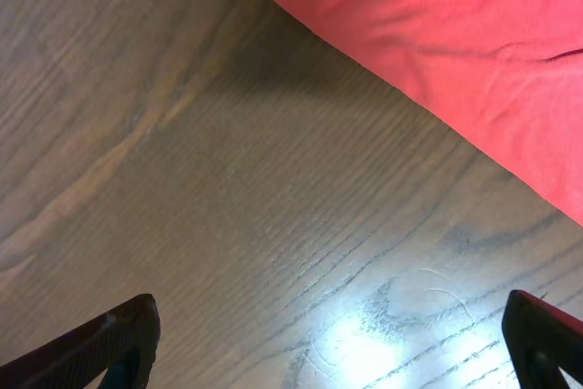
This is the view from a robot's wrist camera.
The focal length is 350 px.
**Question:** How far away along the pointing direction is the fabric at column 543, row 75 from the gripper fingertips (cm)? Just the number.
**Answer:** 15.1

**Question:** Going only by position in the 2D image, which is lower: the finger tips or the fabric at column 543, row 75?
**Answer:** the finger tips

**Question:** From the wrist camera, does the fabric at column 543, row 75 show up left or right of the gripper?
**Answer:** right

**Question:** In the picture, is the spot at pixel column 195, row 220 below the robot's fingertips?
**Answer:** no

